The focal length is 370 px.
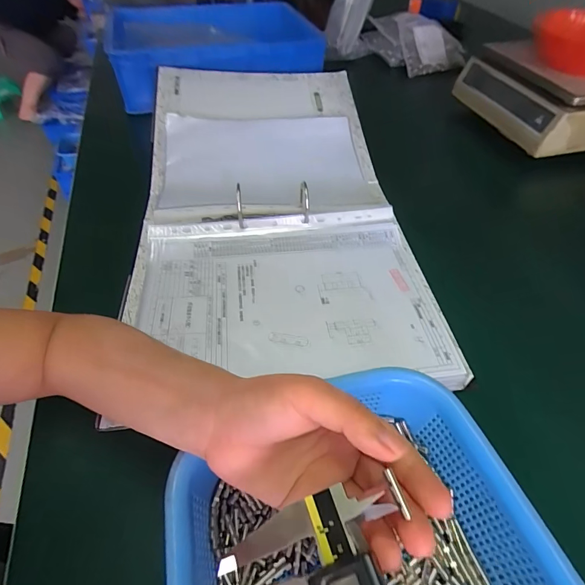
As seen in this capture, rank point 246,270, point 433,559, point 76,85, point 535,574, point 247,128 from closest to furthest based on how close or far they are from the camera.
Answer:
point 535,574, point 433,559, point 246,270, point 247,128, point 76,85

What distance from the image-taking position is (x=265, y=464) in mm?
200

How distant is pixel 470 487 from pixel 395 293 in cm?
19.8

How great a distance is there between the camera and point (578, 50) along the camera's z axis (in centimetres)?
60.3

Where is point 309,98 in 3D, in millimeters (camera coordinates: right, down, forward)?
(29, -333, 636)

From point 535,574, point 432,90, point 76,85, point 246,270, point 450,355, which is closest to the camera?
point 535,574

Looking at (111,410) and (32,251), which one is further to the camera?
(32,251)

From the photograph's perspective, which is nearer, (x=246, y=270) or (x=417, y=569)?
(x=417, y=569)

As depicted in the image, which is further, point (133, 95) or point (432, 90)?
point (432, 90)

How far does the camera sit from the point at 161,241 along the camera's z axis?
1.407 ft

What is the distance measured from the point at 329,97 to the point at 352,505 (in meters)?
0.643

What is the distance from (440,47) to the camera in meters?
0.807

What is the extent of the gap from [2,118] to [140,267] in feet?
5.815

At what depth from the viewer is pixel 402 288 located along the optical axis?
0.410 m

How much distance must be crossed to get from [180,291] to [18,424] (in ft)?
2.966

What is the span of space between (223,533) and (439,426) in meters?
0.175

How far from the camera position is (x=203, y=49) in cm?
61.2

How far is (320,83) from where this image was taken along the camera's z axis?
65.0 centimetres

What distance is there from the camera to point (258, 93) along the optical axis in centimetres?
62.0

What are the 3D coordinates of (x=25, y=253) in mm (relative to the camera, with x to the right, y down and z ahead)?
(-956, -138, 1325)

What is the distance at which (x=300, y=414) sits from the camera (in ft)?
0.607

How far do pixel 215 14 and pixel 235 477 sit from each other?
0.833m

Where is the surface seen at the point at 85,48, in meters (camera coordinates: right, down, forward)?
(-0.924, -1.088, 1.648)
